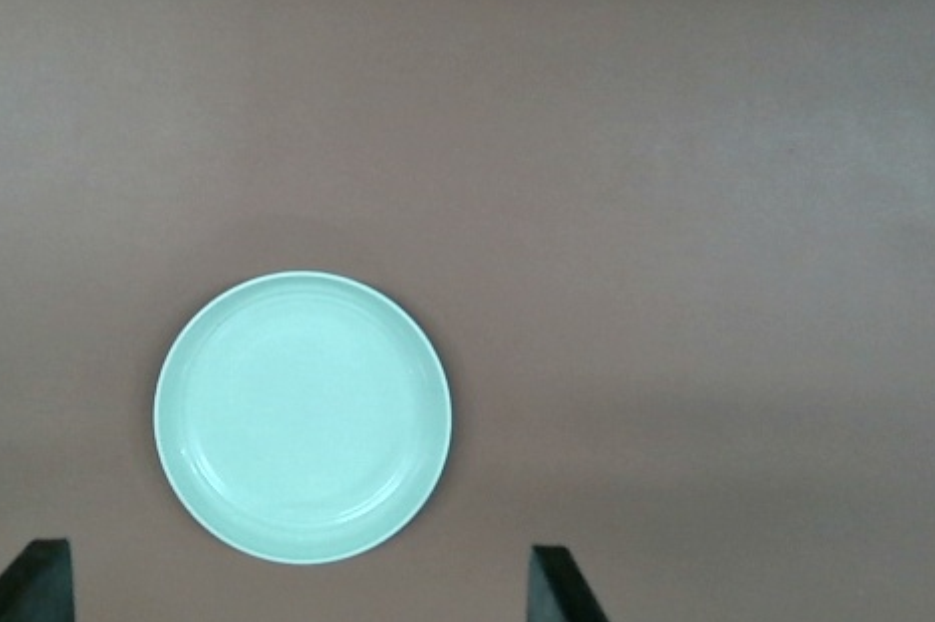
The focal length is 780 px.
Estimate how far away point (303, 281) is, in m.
0.523
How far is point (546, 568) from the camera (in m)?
0.135
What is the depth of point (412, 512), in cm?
52.3
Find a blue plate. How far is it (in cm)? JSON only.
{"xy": [301, 416], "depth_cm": 54.0}
